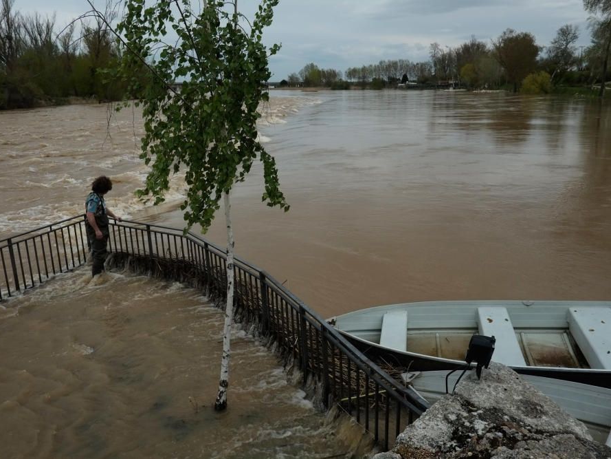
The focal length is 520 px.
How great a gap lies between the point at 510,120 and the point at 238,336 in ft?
136

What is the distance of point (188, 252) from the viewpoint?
28.4 feet

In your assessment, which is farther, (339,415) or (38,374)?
(38,374)

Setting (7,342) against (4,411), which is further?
(7,342)

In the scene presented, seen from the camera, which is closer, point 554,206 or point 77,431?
point 77,431

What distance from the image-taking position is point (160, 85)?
442cm

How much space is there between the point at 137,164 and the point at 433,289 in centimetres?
1914

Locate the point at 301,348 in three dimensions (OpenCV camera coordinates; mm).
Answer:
(-46, 1332, 5817)

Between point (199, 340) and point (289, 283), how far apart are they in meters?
3.91

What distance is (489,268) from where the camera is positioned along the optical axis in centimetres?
1149

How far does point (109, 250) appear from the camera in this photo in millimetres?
10102

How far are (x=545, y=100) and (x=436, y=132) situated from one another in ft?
125

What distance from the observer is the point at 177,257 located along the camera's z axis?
8.93 meters

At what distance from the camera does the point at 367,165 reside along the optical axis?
78.5 feet

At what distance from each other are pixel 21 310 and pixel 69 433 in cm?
390

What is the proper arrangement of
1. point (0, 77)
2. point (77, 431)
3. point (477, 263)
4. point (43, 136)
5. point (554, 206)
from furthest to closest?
point (0, 77) → point (43, 136) → point (554, 206) → point (477, 263) → point (77, 431)

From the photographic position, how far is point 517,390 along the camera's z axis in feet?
7.96

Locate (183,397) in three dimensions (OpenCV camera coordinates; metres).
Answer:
(-1.34, 1.85, 5.73)

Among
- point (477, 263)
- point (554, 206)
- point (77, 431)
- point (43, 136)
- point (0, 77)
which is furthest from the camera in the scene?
point (0, 77)

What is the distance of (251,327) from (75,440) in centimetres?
268

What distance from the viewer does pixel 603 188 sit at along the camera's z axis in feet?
60.7

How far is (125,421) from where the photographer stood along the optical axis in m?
5.30

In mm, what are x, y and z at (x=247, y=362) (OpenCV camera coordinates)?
(-721, 1637, 6412)
